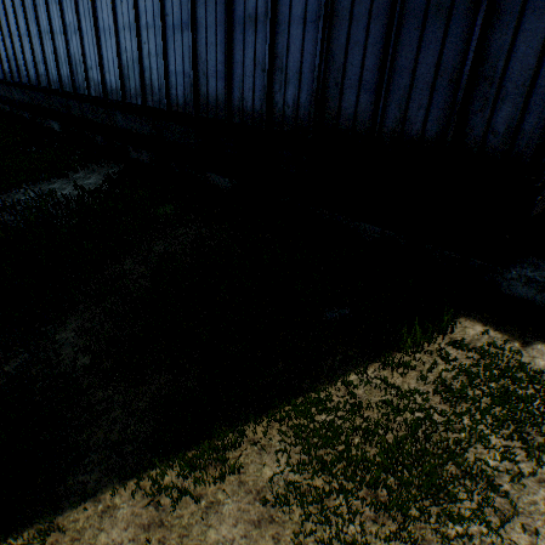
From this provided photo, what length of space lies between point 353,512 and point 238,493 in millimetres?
1457

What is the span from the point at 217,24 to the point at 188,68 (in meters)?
1.67

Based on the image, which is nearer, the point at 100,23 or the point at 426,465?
the point at 426,465

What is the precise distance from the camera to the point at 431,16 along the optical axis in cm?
650

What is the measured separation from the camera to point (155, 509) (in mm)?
5146

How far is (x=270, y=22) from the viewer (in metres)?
8.38

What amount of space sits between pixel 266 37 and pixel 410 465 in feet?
28.9

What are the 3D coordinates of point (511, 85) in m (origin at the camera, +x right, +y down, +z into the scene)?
(3.61, -2.89, 6.16)

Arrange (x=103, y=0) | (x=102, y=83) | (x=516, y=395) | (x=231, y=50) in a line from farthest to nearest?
(x=102, y=83) > (x=103, y=0) > (x=231, y=50) > (x=516, y=395)

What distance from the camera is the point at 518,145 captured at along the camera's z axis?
6.39 metres

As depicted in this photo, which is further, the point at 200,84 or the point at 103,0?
the point at 103,0

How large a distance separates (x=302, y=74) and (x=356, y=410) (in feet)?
22.6

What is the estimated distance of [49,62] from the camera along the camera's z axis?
16.9 m

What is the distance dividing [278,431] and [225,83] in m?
8.45

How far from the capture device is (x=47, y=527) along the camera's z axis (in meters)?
5.04

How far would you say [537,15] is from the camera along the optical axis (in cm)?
568

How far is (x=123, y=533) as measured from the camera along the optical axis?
495 cm

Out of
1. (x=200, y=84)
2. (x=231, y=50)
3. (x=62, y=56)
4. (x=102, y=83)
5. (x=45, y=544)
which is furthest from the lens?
(x=62, y=56)

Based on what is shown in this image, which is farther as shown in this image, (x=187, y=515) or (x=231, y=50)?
(x=231, y=50)

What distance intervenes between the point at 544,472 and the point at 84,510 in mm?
5904

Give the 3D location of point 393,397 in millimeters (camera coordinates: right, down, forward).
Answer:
(1778, 1855, 6136)

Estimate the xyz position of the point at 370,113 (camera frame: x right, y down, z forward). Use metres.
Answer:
(1.90, -3.17, 7.75)

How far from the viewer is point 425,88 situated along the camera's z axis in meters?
6.94
